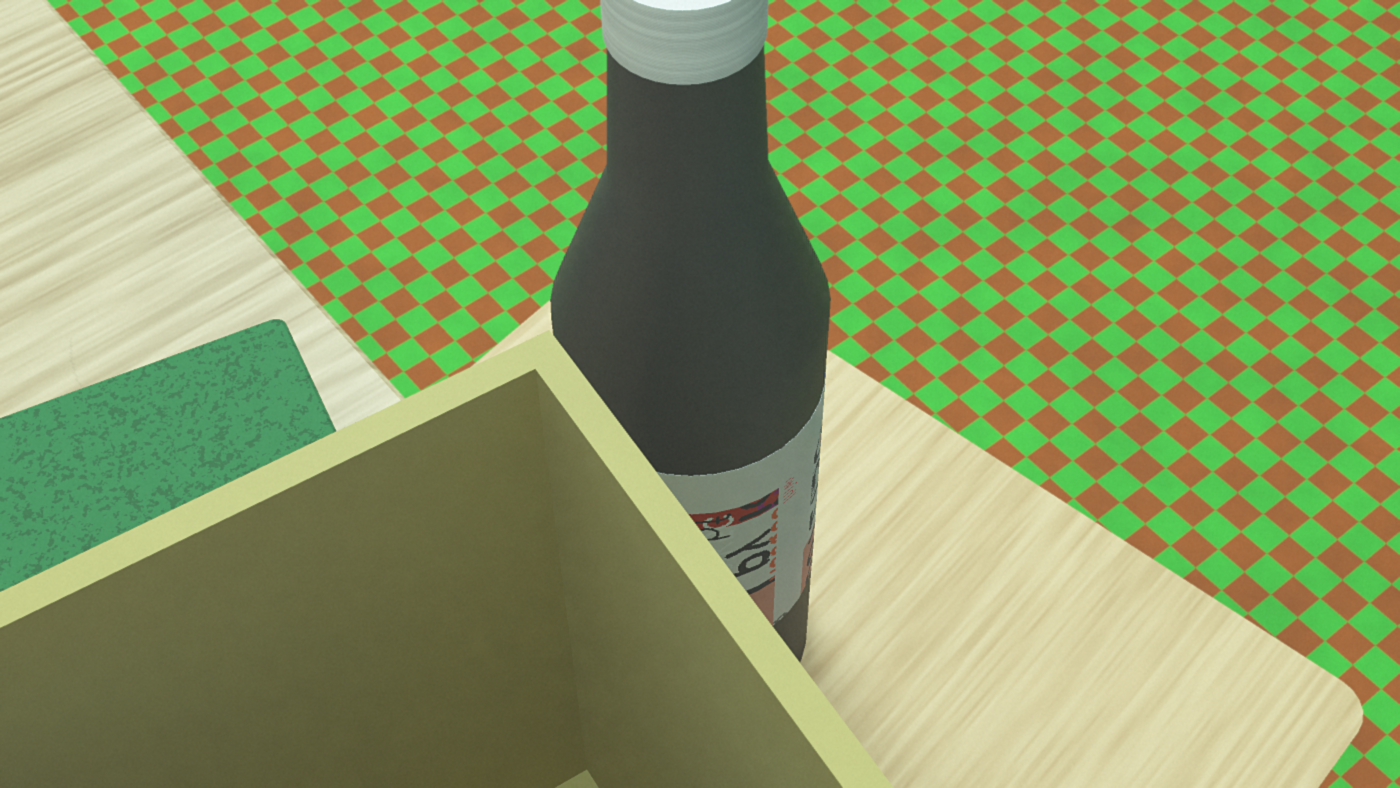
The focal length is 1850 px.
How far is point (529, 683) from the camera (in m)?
0.43
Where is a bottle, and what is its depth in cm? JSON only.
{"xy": [704, 292], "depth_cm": 36.3}
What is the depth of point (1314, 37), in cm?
170.5
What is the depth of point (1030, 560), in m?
0.52
